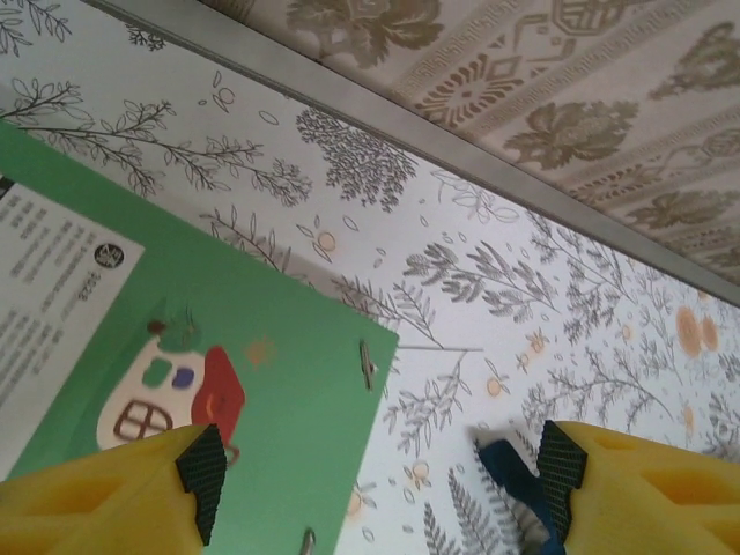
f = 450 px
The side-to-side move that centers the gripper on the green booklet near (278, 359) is 32 millimetres to the left.
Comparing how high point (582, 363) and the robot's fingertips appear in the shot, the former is higher.
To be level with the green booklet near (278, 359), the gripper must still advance 47 millimetres.
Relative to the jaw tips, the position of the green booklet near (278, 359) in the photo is higher.
